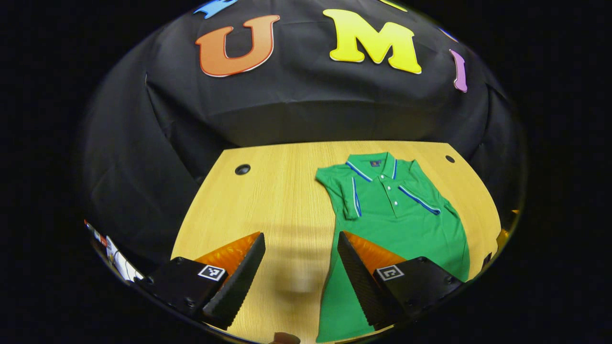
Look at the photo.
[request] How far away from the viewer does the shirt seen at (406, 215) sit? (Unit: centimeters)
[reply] 28.3
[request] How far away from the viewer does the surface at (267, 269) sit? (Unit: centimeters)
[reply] 23.0
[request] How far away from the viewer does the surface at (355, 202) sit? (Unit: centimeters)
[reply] 32.0
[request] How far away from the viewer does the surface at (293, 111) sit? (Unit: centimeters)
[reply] 46.1
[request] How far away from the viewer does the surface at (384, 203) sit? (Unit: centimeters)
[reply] 32.5
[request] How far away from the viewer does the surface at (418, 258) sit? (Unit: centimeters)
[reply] 6.7
